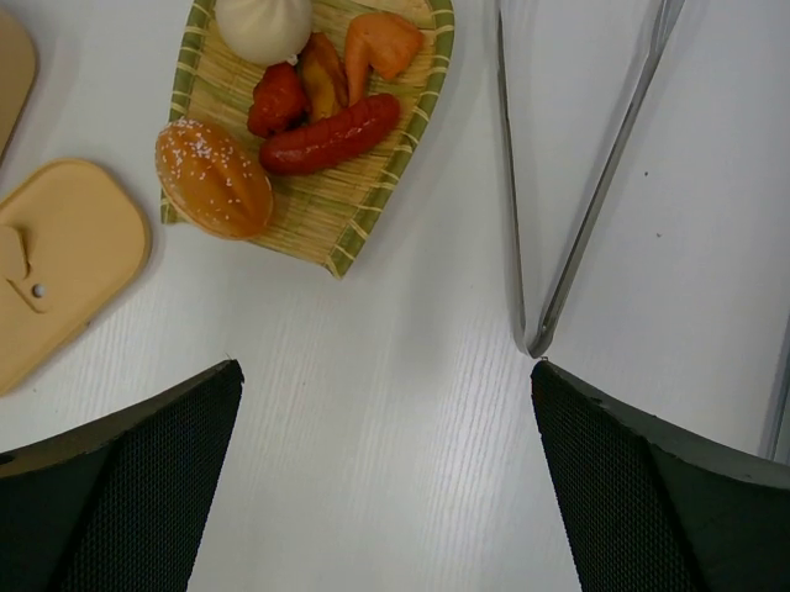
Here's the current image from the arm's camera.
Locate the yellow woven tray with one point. column 372, row 222
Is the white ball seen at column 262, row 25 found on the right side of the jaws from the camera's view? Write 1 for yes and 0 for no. 0
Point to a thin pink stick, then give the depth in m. can't see any thin pink stick
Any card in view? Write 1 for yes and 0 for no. 0
